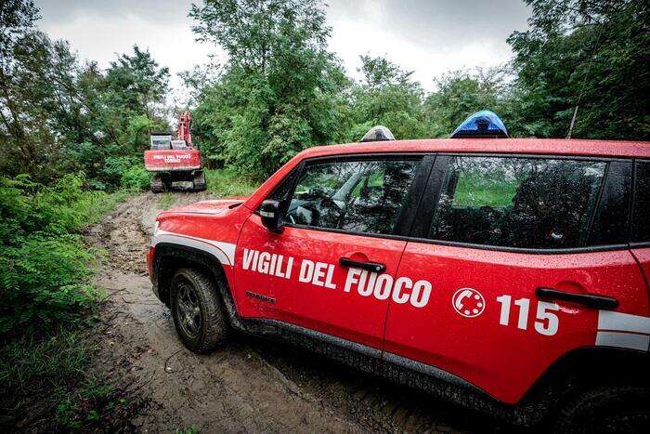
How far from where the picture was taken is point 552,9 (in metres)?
14.1

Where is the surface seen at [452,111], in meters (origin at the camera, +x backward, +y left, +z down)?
(-17.83, -8.45, -6.95)

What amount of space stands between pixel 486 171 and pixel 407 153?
17.4 inches

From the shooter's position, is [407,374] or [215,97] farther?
[215,97]

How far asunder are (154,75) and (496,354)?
136ft

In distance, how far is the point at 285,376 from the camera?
223cm

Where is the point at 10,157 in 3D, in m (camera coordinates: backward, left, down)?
(-14.20, 16.57, -3.13)

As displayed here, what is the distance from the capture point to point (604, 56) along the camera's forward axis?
30.2 feet

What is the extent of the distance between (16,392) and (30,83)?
22402 mm

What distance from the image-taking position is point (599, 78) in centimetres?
871

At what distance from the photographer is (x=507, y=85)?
1814cm

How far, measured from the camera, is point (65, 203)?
6.43 m

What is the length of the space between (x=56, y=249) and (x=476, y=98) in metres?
19.9

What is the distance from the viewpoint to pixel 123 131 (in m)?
19.5

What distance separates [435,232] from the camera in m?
1.52

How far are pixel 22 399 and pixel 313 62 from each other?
1091cm

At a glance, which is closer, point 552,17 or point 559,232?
point 559,232

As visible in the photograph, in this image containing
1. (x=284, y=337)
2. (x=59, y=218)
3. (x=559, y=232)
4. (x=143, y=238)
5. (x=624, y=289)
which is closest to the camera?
(x=624, y=289)

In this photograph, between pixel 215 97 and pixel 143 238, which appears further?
pixel 215 97

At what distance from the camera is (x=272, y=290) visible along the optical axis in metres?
1.96

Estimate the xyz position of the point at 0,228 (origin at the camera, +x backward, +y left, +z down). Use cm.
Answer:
(-336, 404, 14)

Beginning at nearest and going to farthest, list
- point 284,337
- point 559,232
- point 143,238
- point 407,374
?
point 559,232 → point 407,374 → point 284,337 → point 143,238

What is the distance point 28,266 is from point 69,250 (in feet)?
2.49
